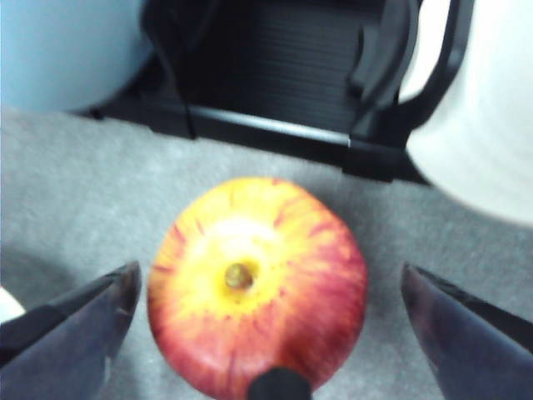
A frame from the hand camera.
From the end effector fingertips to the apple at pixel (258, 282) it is 3 cm.
